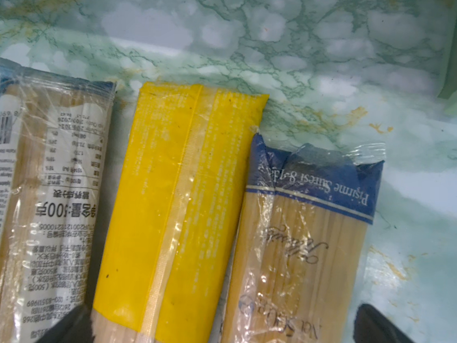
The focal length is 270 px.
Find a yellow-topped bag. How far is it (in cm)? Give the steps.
Pixel: (174, 220)
Edges: (106, 238), (225, 266)
Size in pixels = sqrt((225 - 106)^2 + (266 - 238)^2) = 122 px
Actual size: about 7.6 cm
Depth = focal length * actual size / size in pixels = 270 * 7.6 / 122 = 16.8 cm
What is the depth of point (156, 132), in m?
0.174
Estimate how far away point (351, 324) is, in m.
0.160
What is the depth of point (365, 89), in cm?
18.0
